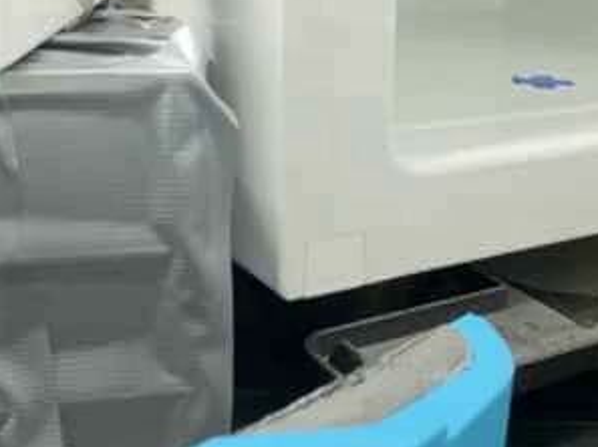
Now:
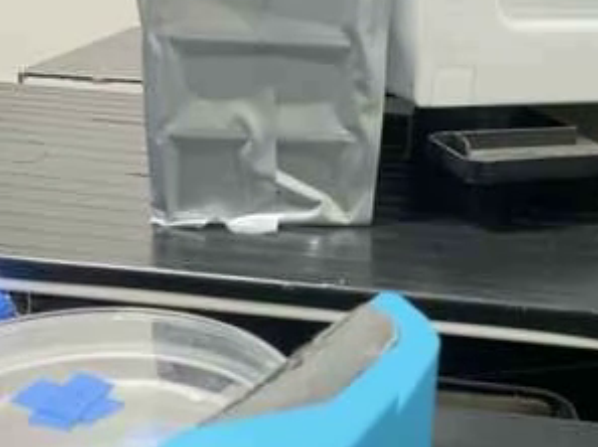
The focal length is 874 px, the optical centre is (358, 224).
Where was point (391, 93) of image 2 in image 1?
[244, 272]
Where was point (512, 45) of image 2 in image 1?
[415, 195]
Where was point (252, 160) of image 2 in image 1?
[20, 443]
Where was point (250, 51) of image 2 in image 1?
out of view
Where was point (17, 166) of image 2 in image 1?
out of view
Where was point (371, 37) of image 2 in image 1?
[203, 235]
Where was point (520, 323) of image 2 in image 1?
out of view
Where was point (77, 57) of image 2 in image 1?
out of view
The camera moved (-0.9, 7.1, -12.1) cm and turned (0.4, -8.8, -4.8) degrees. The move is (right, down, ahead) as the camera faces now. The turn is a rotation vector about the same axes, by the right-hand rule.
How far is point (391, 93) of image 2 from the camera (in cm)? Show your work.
Match in image 1: (244, 272)
Lens distortion: small
Corrected for the turn = (244, 272) rotated by (-0.4, 8.8, 4.8) degrees = (375, 274)
Disparity in y = 274 - 93 = 181 px
Pixels from centre = 274 - 224 = 50 px
Depth = (focal length * move down - pixels from centre * move ahead) / disparity = (874 * 7.1 - 50 * (-12.1)) / 181 = (6205.4 - (-605)) / 181 = 6810.4 / 181 = 37.6 cm
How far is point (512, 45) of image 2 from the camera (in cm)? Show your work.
Match in image 1: (415, 195)
Lens distortion: small
Corrected for the turn = (415, 195) rotated by (-0.4, 8.8, 4.8) degrees = (554, 211)
Disparity in y = 211 - 45 = 166 px
Pixels from centre = 211 - 224 = -13 px
Depth = (focal length * move down - pixels from centre * move ahead) / disparity = (874 * 7.1 - (-13) * (-12.1)) / 166 = (6205.4 - 157.3) / 166 = 6048.1 / 166 = 36.4 cm
